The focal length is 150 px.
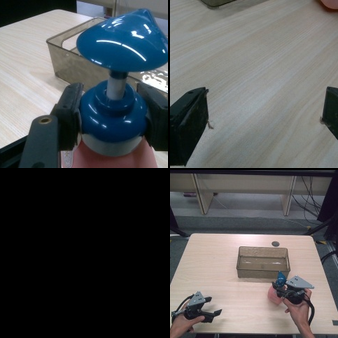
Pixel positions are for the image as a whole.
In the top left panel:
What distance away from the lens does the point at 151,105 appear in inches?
3.02

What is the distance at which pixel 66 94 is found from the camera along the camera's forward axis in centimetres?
8.6

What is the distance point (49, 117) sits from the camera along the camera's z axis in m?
0.071

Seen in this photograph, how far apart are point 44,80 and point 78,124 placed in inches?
9.74

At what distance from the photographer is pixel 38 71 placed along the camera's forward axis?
0.334 meters

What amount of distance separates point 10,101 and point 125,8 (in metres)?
1.624

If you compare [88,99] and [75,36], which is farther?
[75,36]

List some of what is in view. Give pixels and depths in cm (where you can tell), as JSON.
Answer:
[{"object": "pink pump bottle", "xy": [110, 150], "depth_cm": 7.3}, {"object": "blue pump cap", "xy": [125, 38]}]

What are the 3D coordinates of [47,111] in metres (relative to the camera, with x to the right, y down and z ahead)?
(-0.059, 0.045, 0.251)

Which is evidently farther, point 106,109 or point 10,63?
point 10,63

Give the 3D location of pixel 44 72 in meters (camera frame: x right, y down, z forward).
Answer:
(-0.083, -0.024, 0.329)

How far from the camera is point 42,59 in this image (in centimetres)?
36.6

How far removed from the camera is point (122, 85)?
66 millimetres

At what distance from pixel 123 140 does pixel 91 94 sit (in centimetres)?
2.8

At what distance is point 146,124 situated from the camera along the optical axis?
0.244 feet

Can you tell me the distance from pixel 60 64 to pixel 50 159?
0.239 metres

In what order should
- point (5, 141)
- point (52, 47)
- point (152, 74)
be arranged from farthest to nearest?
point (152, 74) > point (52, 47) > point (5, 141)

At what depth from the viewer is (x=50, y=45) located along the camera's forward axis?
0.857ft
